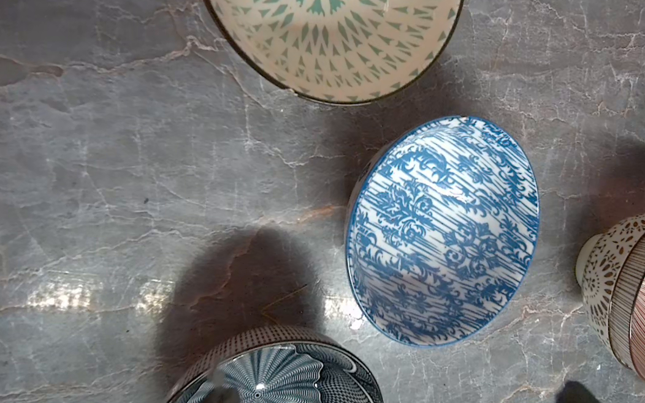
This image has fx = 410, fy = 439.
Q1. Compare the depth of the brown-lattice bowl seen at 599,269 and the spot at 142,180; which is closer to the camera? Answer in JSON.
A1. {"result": "spot at 142,180"}

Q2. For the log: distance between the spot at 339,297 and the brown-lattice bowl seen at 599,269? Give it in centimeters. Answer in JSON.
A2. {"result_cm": 18.1}

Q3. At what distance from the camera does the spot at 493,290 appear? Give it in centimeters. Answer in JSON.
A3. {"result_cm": 23.5}

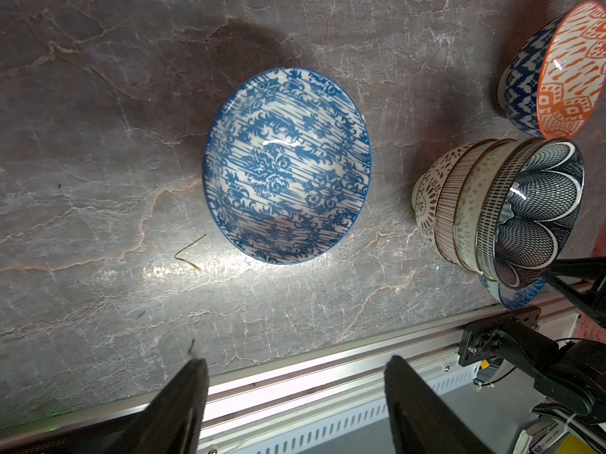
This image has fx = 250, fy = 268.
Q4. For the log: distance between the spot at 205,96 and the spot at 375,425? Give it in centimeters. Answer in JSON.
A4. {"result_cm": 44.6}

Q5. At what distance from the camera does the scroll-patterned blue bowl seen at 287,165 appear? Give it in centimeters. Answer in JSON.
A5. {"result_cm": 21.1}

